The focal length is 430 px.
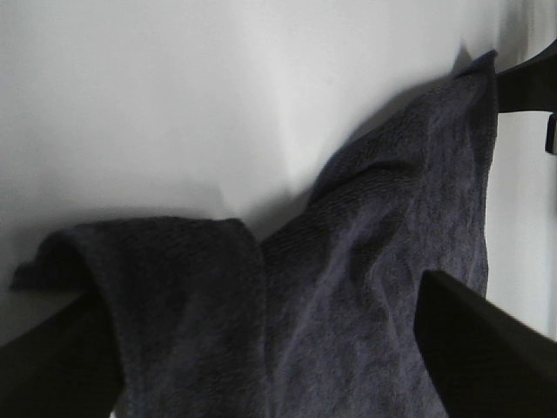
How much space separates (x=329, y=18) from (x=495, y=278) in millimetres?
284

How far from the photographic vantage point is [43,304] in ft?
0.357

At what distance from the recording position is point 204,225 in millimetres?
133

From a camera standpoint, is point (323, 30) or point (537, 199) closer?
point (323, 30)

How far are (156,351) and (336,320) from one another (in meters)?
0.099

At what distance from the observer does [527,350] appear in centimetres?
7.9

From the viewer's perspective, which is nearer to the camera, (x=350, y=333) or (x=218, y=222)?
(x=218, y=222)

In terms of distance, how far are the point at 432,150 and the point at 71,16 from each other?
194 mm

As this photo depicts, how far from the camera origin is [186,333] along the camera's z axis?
12.4 cm

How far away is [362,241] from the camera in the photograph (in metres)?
0.193

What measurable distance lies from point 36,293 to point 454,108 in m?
0.220

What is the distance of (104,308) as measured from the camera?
99mm

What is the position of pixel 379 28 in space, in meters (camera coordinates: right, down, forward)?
(0.047, -0.074, 0.199)

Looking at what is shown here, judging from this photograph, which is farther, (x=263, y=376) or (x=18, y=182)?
(x=263, y=376)

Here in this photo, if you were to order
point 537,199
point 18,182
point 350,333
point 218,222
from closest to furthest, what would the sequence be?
point 18,182 < point 218,222 < point 350,333 < point 537,199

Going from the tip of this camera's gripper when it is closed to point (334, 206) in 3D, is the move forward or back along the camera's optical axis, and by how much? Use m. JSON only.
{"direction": "forward", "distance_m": 0.048}

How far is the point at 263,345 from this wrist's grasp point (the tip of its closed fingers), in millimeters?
31

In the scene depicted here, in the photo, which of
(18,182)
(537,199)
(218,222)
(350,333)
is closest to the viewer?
(18,182)

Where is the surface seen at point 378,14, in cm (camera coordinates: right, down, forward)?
(4.6, -8.0, 19.6)

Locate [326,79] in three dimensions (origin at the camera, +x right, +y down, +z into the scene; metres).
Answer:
(0.020, -0.045, 0.176)

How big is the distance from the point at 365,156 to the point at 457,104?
8.8cm

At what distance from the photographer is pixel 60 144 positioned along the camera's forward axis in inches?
4.18

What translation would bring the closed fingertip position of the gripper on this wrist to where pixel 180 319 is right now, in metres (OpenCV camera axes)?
(-0.027, 0.004, 0.000)

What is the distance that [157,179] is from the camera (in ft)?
0.414

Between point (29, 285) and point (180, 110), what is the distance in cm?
6.1

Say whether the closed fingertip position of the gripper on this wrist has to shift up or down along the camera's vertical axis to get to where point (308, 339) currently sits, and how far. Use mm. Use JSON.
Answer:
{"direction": "down", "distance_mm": 30}

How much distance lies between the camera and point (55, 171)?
10.6cm
